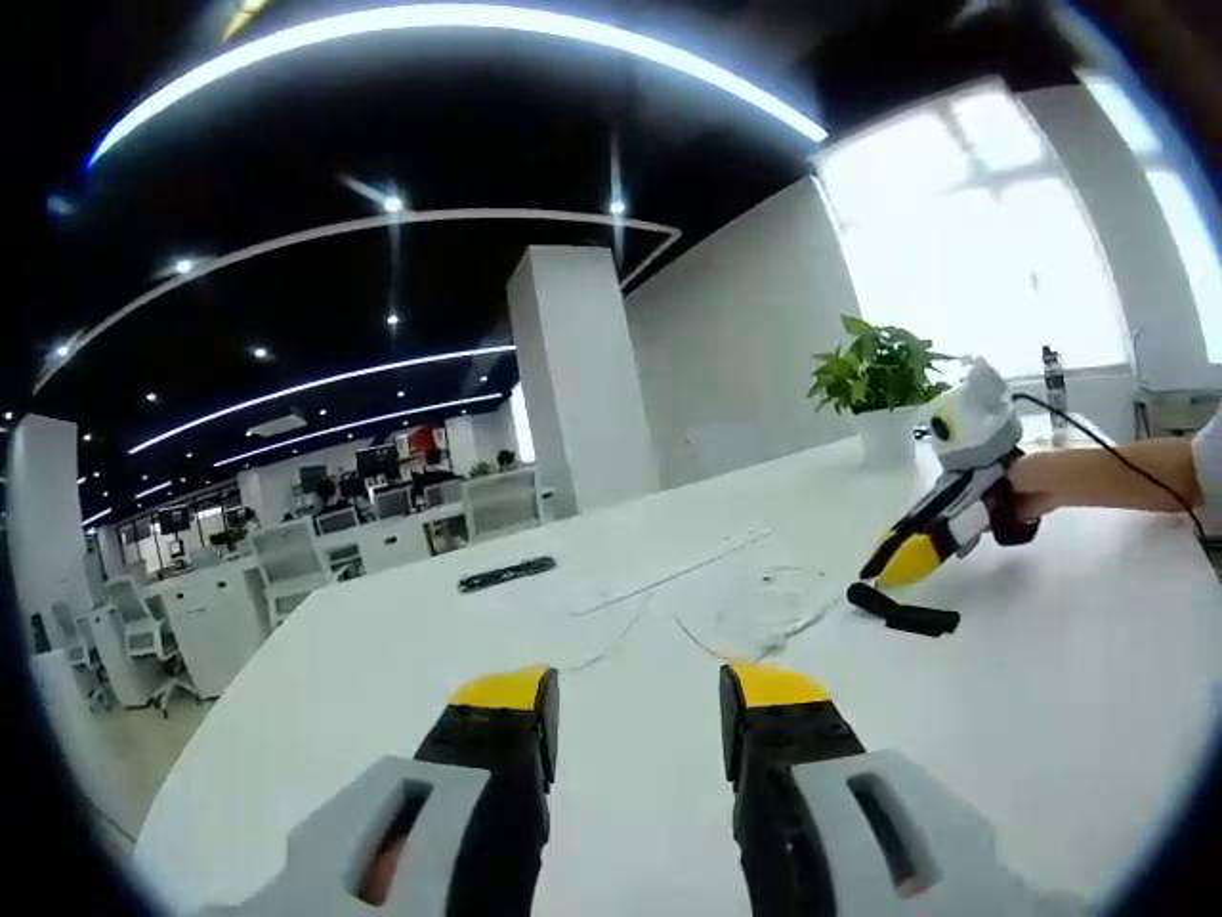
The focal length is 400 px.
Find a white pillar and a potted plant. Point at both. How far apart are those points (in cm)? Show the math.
White pillar: pixel (566, 304), depth ~ 272.6 cm
Potted plant: pixel (875, 377), depth ~ 75.0 cm
Difference across the image ~ 145.1 cm
Depth difference = 272.6 - 75.0 = 197.6 cm
Distance = sqrt(difference across the image**2 + depth difference**2) = sqrt(145.1**2 + 197.6**2) = 245.2 cm
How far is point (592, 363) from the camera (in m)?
2.813
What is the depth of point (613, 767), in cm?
16.9
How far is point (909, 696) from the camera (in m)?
0.155
